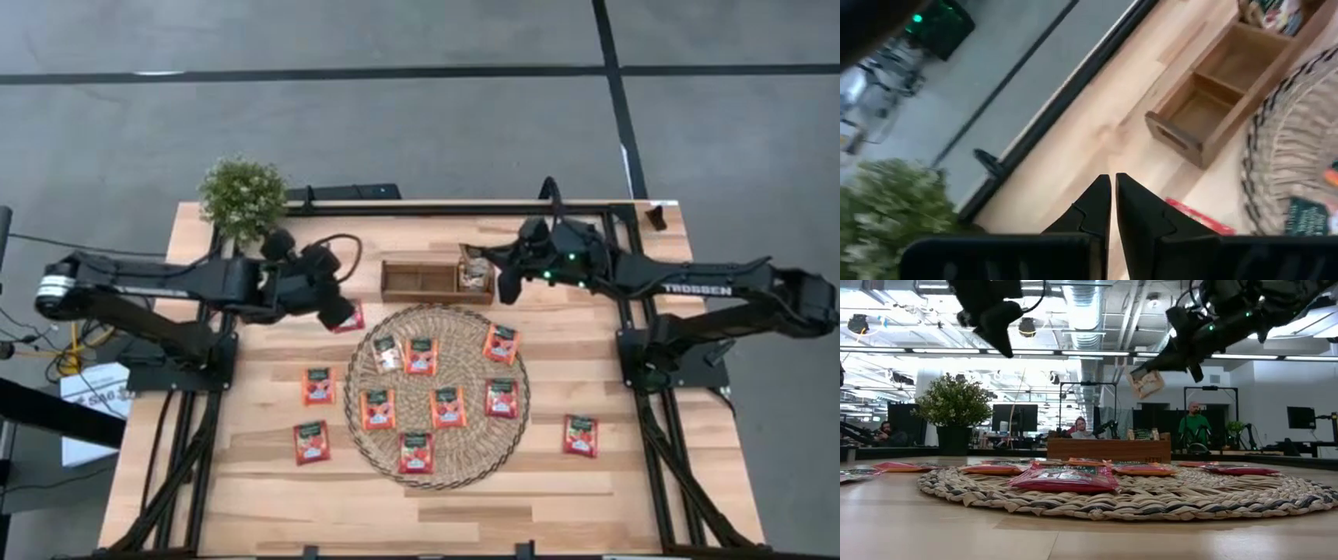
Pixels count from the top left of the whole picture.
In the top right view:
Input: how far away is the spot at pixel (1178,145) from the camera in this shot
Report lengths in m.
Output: About 0.282 m.
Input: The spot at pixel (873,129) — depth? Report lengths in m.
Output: About 2.321 m.
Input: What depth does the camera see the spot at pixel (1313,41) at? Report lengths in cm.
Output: About 29.8 cm.
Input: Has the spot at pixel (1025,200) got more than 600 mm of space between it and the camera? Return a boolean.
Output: False
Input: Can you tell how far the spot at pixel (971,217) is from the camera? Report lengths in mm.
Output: About 390 mm.
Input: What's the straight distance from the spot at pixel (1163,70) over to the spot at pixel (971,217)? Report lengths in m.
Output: About 0.367 m.
